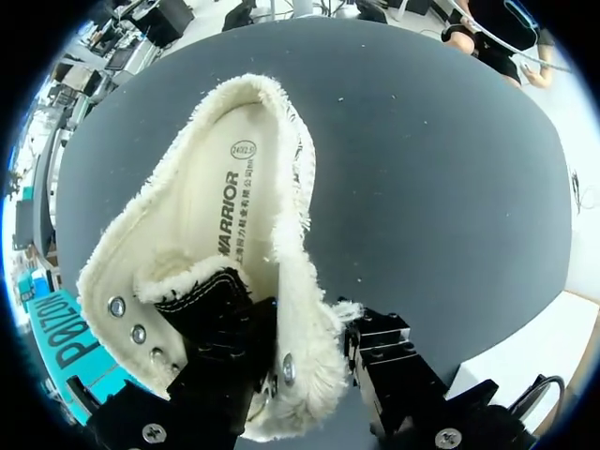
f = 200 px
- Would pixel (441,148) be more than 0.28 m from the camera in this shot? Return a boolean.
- false
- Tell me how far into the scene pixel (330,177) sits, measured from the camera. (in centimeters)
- 12.6 cm
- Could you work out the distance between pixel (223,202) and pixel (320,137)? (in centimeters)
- 7.6 cm
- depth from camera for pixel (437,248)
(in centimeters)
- 12.4 cm
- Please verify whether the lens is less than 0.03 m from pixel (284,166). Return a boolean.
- false
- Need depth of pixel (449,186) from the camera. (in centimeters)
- 12.0 cm
